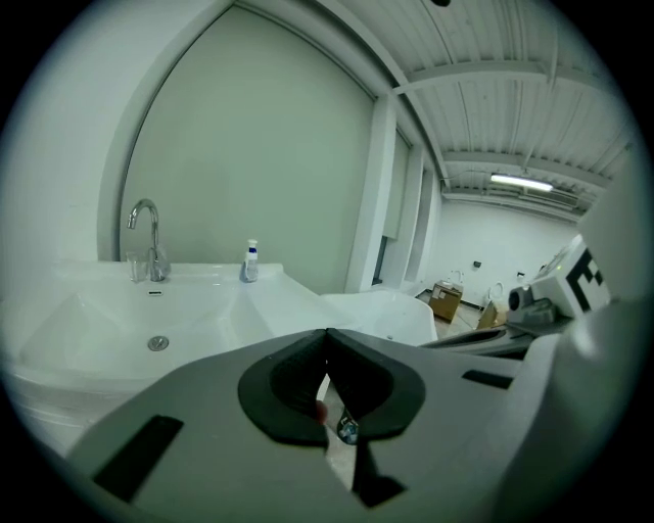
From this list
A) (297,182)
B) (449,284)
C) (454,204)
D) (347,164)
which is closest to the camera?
(297,182)

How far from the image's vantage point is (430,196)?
2234 mm

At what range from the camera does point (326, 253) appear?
44.22 inches

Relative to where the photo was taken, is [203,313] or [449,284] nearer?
[203,313]

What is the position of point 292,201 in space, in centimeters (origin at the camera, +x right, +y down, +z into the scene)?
(-18.2, -32.7, 84.7)

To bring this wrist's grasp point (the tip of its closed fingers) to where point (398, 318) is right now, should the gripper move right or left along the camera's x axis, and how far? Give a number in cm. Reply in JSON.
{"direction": "right", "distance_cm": 66.2}

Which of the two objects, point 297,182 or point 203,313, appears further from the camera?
point 297,182

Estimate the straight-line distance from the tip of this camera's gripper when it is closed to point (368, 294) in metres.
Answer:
1.258

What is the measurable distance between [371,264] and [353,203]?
53.7cm

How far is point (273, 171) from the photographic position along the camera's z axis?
0.726 meters

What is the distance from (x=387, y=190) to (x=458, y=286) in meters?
2.058

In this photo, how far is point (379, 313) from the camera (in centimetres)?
138.4

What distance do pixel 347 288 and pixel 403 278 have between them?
3.254ft

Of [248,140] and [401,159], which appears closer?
[248,140]

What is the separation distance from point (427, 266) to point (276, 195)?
3290 mm

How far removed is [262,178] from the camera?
0.699 meters

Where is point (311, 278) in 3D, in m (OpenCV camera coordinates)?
(-0.094, 0.140, 1.076)

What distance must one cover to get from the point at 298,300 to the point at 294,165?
74.4 cm

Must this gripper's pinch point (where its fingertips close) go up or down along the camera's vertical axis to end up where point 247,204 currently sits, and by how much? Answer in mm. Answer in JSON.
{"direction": "up", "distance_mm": 317}

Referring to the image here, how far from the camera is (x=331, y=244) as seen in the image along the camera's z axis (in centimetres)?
113.3

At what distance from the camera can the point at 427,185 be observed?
226.0 centimetres

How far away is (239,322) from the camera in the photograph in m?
0.411

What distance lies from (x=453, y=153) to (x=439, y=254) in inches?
79.91

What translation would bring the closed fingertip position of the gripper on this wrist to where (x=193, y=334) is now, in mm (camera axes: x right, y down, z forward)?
(-391, 170, 234)

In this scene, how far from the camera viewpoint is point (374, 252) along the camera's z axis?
130.6 cm

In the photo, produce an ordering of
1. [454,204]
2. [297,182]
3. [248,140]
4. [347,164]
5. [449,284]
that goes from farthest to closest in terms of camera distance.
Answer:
[454,204]
[449,284]
[347,164]
[297,182]
[248,140]

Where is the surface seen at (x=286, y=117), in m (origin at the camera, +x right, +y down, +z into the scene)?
(-0.212, -0.791, 0.675)
